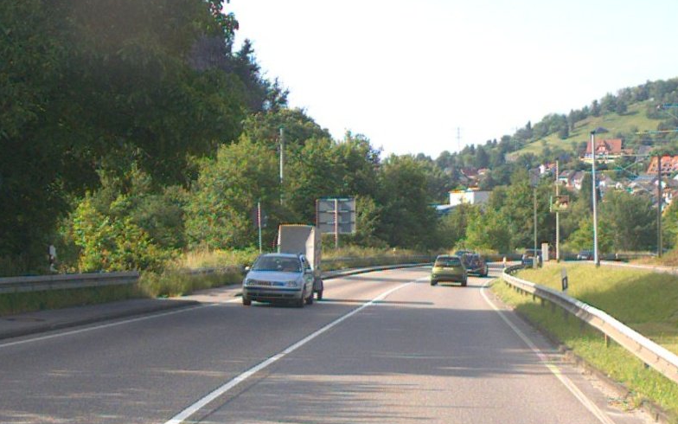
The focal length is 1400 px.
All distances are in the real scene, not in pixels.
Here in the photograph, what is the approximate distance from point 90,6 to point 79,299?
276 inches

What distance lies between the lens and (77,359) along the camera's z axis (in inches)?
769

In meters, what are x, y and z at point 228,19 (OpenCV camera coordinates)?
(-2.75, -4.58, 35.04)

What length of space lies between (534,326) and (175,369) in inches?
541

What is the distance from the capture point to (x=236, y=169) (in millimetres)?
74629

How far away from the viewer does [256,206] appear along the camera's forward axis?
209 feet

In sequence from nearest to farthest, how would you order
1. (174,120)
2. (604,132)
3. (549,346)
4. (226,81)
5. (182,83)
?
1. (549,346)
2. (174,120)
3. (182,83)
4. (226,81)
5. (604,132)

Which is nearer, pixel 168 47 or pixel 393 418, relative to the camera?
pixel 393 418

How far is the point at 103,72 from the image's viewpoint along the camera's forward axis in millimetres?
31132

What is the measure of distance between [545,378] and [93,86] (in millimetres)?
16400

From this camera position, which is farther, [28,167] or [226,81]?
[226,81]

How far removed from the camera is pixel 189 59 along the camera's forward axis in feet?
121

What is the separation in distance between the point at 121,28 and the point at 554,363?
13.8 meters

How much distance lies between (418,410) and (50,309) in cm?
1770

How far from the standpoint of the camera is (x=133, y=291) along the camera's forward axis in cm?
3830

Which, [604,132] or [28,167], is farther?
[604,132]

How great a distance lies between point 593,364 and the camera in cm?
1958

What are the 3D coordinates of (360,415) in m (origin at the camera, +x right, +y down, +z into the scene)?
(0.21, 1.92, 13.77)

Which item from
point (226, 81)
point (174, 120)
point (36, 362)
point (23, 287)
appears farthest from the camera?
point (226, 81)

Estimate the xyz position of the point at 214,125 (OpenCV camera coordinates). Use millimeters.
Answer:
(-3007, -2004, 33857)

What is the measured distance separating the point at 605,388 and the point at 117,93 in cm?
2031

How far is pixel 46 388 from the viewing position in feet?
50.8

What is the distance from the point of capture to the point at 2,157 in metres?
31.9
